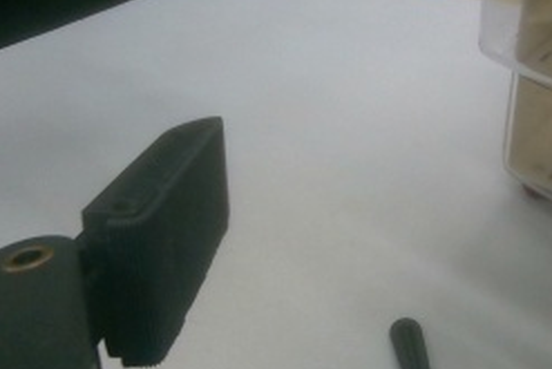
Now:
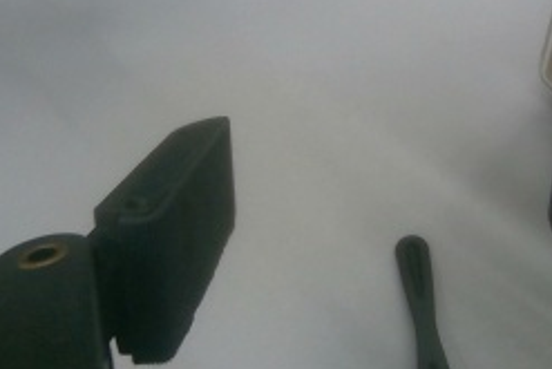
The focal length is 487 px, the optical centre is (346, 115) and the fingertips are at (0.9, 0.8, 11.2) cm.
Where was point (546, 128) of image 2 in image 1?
[516, 214]
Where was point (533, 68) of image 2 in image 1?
[497, 160]
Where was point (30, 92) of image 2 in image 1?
[23, 204]
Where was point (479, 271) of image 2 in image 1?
[470, 346]
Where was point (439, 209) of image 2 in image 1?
[426, 292]
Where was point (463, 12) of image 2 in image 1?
[430, 118]
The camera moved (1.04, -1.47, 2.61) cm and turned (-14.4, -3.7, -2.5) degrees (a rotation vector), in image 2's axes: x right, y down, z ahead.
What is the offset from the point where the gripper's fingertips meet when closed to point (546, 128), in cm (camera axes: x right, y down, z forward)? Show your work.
In image 1: (516, 214)
Lens distortion: small
Corrected for the turn = (516, 214) rotated by (14.4, 3.7, 2.5) degrees = (546, 99)
Disparity in y = 99 - 128 = -29 px
Pixels from centre = 99 - 115 = -16 px
Depth = (focal length · move down - pixels from centre · move ahead) / disparity = (487 · (-1.47) - (-16) · 2.61) / (-29) = (-715.89 - (-41.76)) / (-29) = -674.13 / (-29) = 23.2 cm
Right of the camera = (x - centre x) · depth / focal length = (546 - 346) · 23.2 / 487 = 9.5 cm
Down from the camera = (y - centre y) · depth / focal length = (128 - 115) · 23.2 / 487 = 0.6 cm
Offset = (right, down, depth) - fingertips = (9.5, 0.6, 23.2) - (0.9, 0.8, 11.2) = (8.6, -0.2, 12.0) cm
Would the fingertips close on that exact spot? no
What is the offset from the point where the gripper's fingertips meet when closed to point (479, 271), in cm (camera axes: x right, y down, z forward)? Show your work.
In image 1: (470, 346)
Lens distortion: small
Corrected for the turn = (470, 346) rotated by (14.4, 3.7, 2.5) degrees = (485, 217)
Disparity in y = 217 - 271 = -54 px
Pixels from centre = 217 - 115 = 102 px
Depth = (focal length · move down - pixels from centre · move ahead) / disparity = (487 · (-1.47) - 102 · 2.61) / (-54) = (-715.89 - 266.22) / (-54) = -982.11 / (-54) = 18.2 cm
Right of the camera = (x - centre x) · depth / focal length = (479 - 346) · 18.2 / 487 = 5.0 cm
Down from the camera = (y - centre y) · depth / focal length = (271 - 115) · 18.2 / 487 = 5.8 cm
Offset = (right, down, depth) - fingertips = (5.0, 5.8, 18.2) - (0.9, 0.8, 11.2) = (4.1, 5.0, 7.0) cm
Would the fingertips close on that exact spot? no
